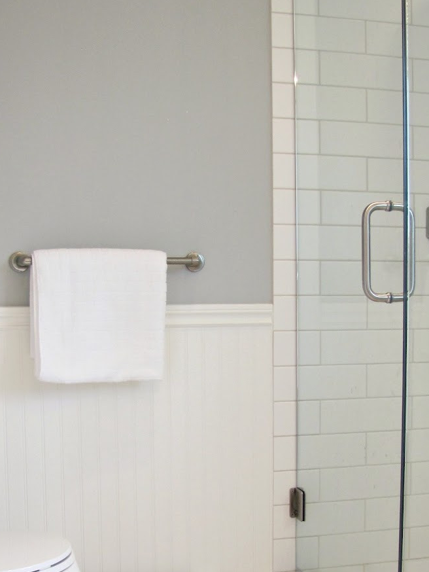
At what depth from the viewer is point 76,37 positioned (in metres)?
2.23

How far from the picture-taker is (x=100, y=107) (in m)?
2.24

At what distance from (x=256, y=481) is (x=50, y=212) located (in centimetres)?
95

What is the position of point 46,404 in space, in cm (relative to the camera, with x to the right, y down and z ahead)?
(-45, 32, 218)

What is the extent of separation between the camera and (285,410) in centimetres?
236

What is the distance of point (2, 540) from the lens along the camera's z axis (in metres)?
1.85

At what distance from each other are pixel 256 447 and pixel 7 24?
4.30 feet

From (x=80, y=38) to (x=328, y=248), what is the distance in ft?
2.79

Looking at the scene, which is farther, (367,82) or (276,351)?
(276,351)

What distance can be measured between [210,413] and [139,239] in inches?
20.6

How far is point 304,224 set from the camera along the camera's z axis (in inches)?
91.7

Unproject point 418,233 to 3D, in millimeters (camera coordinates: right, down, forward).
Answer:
(431, -107, 1761)

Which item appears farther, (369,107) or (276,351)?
(276,351)

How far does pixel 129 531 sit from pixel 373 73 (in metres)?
1.34

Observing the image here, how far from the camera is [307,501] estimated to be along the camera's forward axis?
2.30m

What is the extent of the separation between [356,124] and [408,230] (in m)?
0.39

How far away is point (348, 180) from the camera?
209 centimetres

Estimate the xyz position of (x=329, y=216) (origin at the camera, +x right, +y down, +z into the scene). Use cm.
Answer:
(30, -18, 219)

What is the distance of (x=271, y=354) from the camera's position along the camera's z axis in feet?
7.72

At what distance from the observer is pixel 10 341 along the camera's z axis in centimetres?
215
